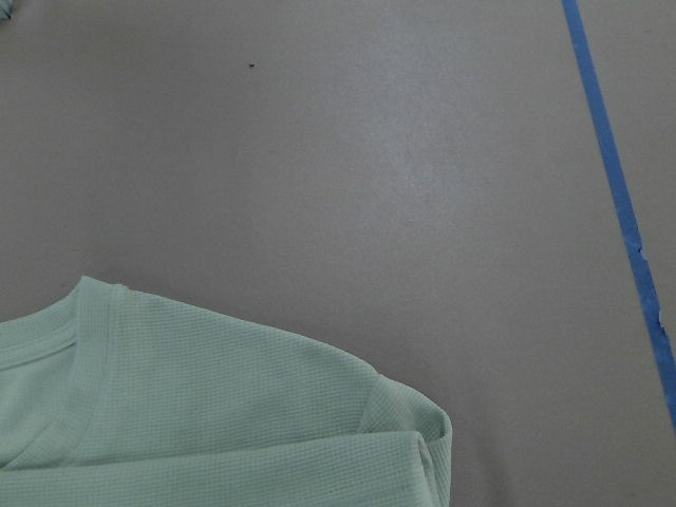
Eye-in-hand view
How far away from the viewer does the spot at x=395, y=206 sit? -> 0.289 m
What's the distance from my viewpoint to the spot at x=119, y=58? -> 0.322 m
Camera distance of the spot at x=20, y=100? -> 0.313 m
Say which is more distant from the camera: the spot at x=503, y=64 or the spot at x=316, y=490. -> the spot at x=503, y=64
